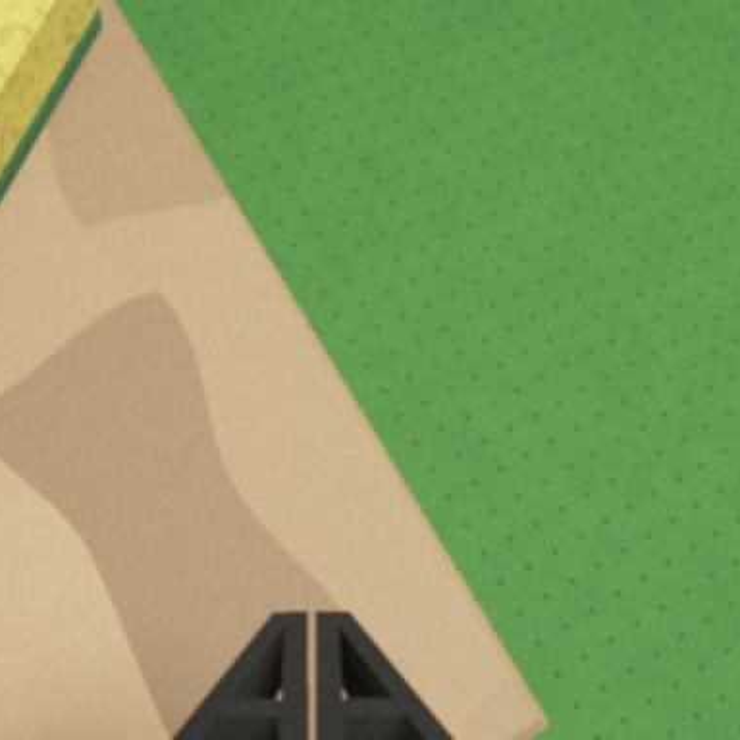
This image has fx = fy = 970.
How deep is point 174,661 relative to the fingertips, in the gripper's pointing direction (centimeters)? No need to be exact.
5 cm
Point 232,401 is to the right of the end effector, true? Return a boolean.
false
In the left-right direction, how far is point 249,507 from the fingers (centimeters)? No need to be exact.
1 cm left
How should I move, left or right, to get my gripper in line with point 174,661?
left
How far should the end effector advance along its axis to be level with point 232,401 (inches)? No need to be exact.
3 in
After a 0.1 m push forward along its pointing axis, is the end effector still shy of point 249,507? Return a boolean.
false
